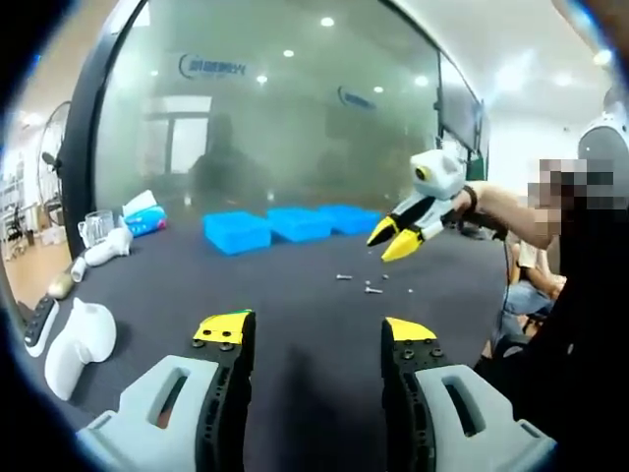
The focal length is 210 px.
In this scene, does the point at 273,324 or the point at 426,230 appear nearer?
the point at 273,324

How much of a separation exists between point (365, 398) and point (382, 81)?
47.21 inches

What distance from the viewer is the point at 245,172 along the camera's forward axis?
0.642 meters

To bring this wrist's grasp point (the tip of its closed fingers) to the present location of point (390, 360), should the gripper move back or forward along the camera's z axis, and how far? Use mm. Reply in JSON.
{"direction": "back", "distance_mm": 50}

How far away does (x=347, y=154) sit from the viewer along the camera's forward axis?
2.767ft

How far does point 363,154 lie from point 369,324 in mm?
816

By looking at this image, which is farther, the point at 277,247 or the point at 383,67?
the point at 383,67

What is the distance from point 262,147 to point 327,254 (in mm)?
444

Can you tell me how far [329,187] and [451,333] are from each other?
72.5 cm

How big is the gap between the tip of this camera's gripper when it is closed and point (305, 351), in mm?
91

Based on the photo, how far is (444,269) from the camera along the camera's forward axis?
0.367m

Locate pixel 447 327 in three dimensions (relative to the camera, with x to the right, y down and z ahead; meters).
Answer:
(0.157, 0.118, 0.202)

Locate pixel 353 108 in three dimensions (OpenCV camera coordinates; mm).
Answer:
(145, -543, 800)

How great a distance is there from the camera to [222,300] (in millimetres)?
256

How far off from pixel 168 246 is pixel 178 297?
268 millimetres

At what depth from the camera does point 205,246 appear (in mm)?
460

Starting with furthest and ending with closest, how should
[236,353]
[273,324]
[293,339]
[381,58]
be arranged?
[381,58], [273,324], [293,339], [236,353]

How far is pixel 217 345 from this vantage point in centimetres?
7.0

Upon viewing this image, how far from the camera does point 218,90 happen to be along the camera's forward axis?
506 mm

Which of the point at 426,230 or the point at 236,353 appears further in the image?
the point at 426,230

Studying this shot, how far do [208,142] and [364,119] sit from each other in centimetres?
66.8

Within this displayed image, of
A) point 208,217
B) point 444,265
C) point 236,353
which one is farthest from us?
point 208,217

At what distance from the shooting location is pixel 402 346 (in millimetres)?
76

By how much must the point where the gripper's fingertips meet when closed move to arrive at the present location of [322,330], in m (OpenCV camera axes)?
(0.005, 0.060, 0.091)

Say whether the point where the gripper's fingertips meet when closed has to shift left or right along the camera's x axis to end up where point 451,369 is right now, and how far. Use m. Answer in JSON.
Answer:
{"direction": "right", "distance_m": 0.051}

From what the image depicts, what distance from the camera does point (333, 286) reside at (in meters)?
0.313

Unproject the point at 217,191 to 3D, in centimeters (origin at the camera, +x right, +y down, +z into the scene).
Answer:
(-33.2, -13.1, 60.7)
